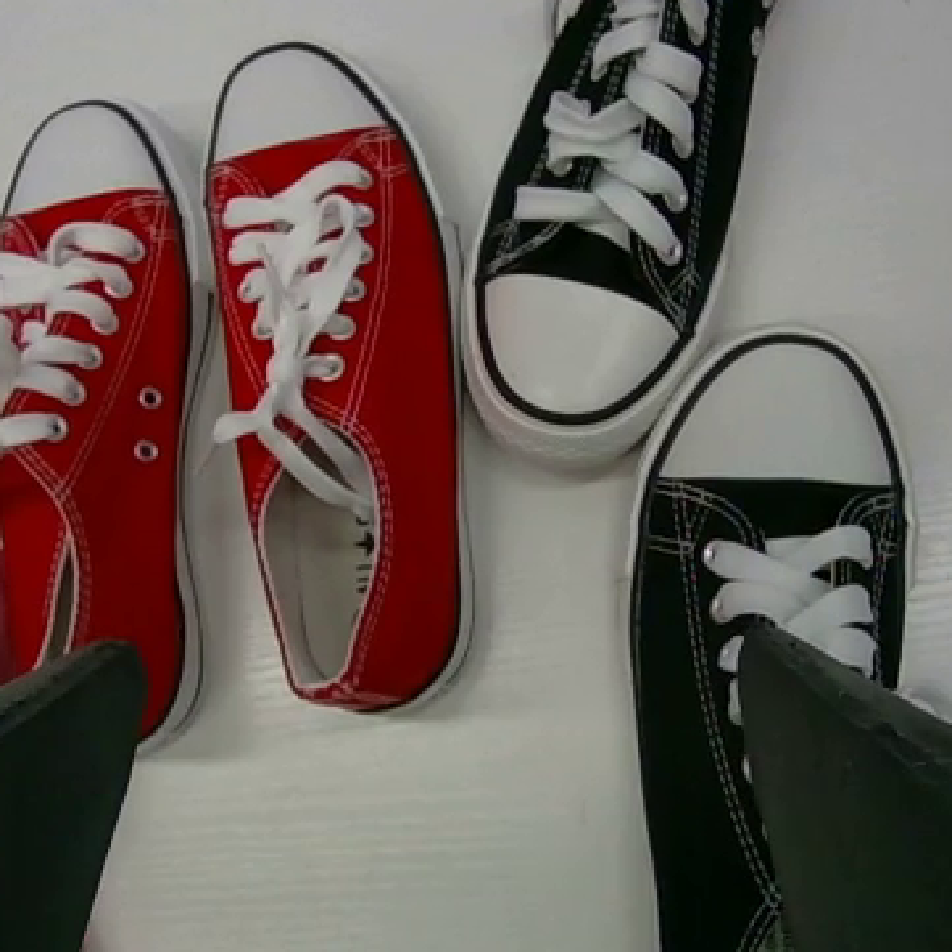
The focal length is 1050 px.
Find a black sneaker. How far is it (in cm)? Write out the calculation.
Location: (618, 183)
Endpoints: (517, 136), (738, 189)
Apparent size = sqrt((738 - 517)^2 + (189 - 136)^2) = 227 px
Real size: about 7.7 cm
Distance from the camera = focal length * real size / apparent size = 1050 * 7.7 / 227 = 35.6 cm
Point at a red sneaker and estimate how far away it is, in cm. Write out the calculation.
Location: (330, 254)
Endpoints: (230, 382), (457, 372)
Apparent size = sqrt((457 - 230)^2 + (382 - 372)^2) = 227 px
Real size: about 7.6 cm
Distance from the camera = focal length * real size / apparent size = 1050 * 7.6 / 227 = 35.2 cm
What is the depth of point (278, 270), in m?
0.35
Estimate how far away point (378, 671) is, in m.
0.32
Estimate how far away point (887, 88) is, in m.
0.38
